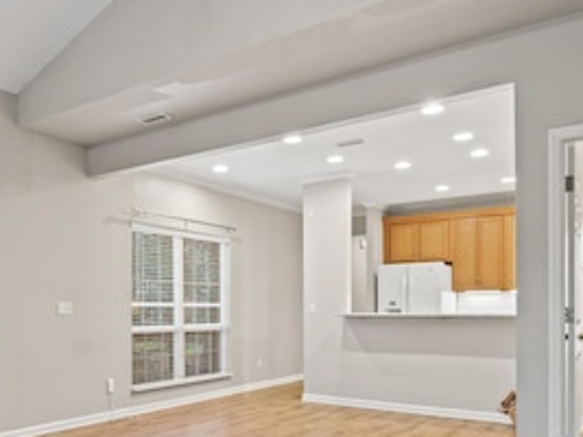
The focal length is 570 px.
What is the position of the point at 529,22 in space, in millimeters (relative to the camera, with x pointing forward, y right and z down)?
(3570, 1263, -1021)

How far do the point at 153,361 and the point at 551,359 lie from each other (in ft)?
14.9

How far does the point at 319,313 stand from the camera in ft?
23.6

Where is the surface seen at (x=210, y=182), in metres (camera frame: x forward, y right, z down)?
(7.46, -1.09, -0.41)

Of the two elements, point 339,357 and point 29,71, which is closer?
point 29,71

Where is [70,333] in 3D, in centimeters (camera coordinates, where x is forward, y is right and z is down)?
(529, -218, 113)

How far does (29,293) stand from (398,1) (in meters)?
3.81

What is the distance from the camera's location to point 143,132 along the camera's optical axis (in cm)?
529

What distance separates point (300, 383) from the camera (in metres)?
8.78

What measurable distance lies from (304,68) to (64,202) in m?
2.79

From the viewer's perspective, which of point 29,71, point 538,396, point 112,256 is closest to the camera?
point 538,396

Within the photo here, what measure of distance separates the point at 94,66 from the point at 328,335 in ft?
13.5

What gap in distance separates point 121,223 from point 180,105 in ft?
6.51

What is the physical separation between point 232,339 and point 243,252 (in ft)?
4.13

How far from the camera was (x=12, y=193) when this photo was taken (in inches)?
194

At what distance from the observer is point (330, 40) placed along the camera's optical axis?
3638mm

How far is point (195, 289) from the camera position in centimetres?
733

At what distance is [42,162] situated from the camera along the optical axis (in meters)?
5.24

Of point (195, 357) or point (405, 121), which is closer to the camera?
point (405, 121)

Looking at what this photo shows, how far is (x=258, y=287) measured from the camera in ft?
27.5

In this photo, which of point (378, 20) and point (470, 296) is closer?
point (378, 20)

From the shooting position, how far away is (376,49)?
3796mm

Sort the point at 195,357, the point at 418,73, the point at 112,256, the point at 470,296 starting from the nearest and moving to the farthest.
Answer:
1. the point at 418,73
2. the point at 112,256
3. the point at 195,357
4. the point at 470,296
